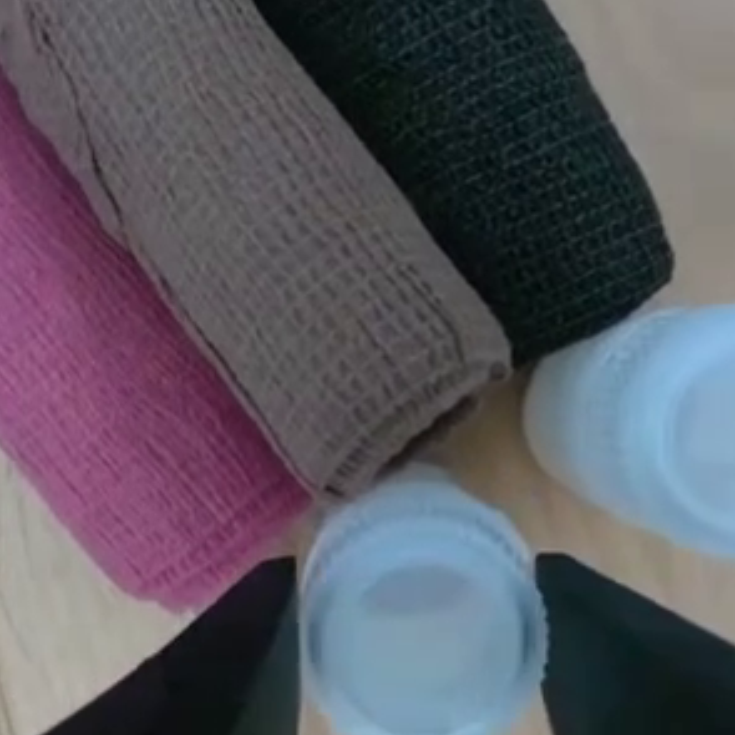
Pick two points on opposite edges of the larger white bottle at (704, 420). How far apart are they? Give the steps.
Actual size ≈ 2.9 cm
Endpoints: (694, 308), (717, 553)
Size in the image = sqrt((717 - 694)^2 + (553 - 308)^2) = 246 px
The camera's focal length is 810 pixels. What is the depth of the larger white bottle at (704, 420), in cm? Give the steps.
Depth = focal length * actual size / size in the image = 810 * 2.9 / 246 = 9.5 cm
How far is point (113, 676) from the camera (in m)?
0.16
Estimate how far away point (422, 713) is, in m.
0.10
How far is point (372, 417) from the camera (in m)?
0.10
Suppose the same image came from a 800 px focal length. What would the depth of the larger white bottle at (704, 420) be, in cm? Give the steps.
Depth = focal length * actual size / size in the image = 800 * 2.9 / 246 = 9.4 cm
